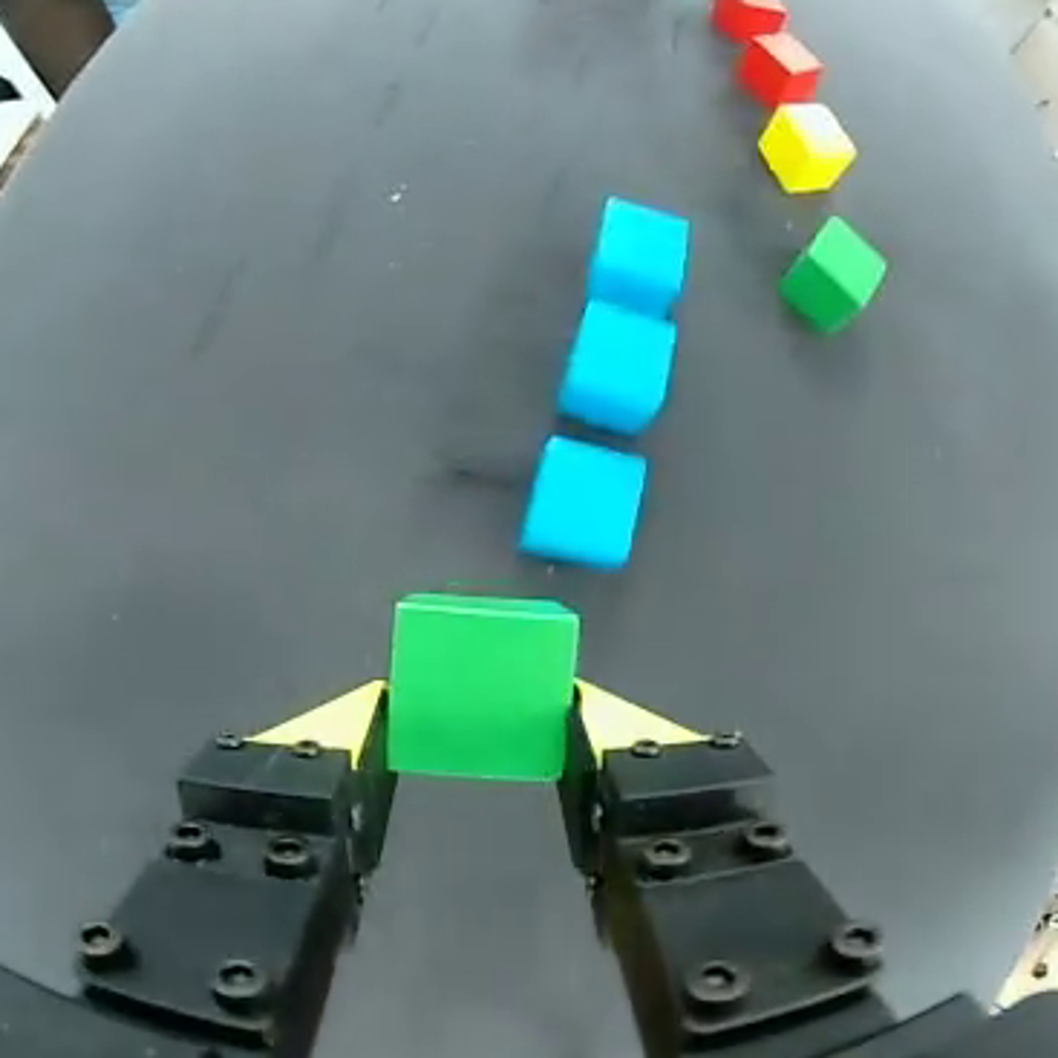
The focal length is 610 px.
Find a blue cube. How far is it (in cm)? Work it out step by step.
Position in the image: (592, 488)
Endpoints: (571, 561), (599, 449)
Apparent span = sqrt((599 - 571)^2 + (561 - 449)^2) = 115 px
True span: about 3.4 cm
Depth = focal length * true span / apparent span = 610 * 3.4 / 115 = 18.0 cm
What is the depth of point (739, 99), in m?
0.253
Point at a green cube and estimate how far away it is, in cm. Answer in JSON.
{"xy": [482, 664], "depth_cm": 10.0}
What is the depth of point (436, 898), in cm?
17.2
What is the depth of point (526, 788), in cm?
18.3
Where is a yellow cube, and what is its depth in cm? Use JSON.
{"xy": [808, 151], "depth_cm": 21.3}
